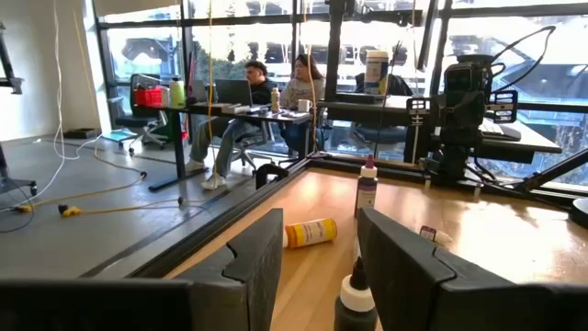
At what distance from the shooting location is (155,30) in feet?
13.44

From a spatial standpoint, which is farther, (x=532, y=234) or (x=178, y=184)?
(x=178, y=184)

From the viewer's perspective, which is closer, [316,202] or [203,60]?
[316,202]

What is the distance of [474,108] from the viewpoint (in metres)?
0.54

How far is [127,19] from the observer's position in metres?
4.23

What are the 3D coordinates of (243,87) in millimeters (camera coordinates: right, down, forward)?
(-475, -716, 2636)

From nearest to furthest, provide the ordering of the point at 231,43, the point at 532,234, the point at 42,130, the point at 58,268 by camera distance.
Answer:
the point at 532,234, the point at 58,268, the point at 231,43, the point at 42,130

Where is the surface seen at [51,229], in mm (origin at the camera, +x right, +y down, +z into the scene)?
(-1867, 464, 2243)

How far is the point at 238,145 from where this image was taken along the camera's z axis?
12.242 ft

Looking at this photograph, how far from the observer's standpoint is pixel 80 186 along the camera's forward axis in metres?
3.05

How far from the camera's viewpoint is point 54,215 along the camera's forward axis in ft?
8.03

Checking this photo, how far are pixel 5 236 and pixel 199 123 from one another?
1943mm

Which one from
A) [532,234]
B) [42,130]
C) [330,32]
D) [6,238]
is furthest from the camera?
[42,130]

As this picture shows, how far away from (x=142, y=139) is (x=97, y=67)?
50.32 inches

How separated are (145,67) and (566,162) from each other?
4.88 metres

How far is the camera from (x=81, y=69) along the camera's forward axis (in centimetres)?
446.1

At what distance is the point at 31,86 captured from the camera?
413.8 centimetres

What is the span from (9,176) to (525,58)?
4975 mm

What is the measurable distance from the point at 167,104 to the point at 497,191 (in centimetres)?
265.8

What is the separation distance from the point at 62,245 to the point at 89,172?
166.1 centimetres

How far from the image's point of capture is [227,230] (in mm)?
500

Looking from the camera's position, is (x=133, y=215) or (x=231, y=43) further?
(x=231, y=43)

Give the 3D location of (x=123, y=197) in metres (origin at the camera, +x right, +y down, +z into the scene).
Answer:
(-1.665, 0.275, 2.842)
